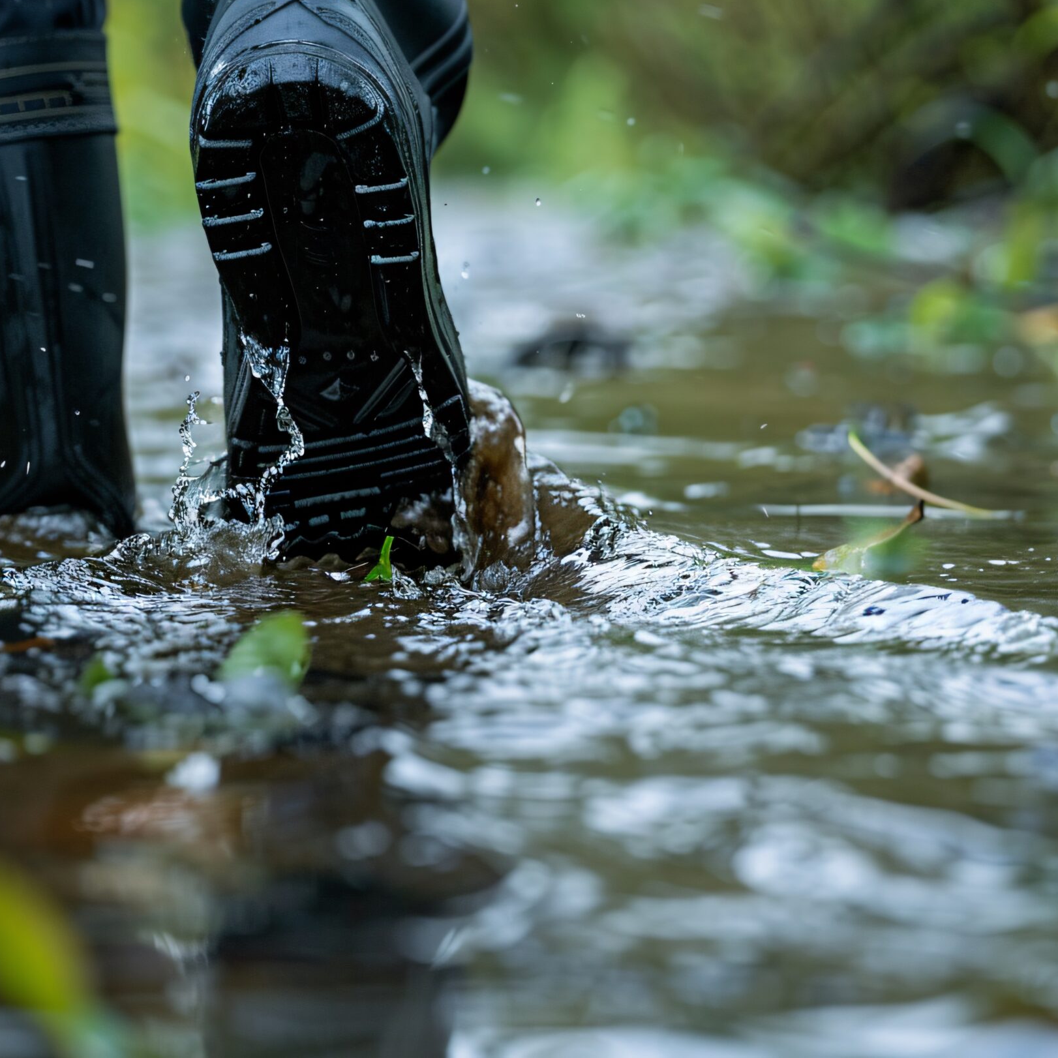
the green leaf floating on water located at (866, 544) camera depth (mm): 1136
depth at the black rubber boot located at (26, 317) (mm): 1217
the boot sole located at (325, 297) / the black rubber boot located at (26, 317) distance (mm): 211
the surface at (294, 799) or the surface at (403, 512) farther away: surface at (403, 512)
the boot sole located at (325, 297) camera depth (mm): 1097
camera depth of the surface at (405, 422) (mm): 1134
Euclidean the green leaf floating on water located at (866, 544)–the surface at (405, 422) (mm): 241
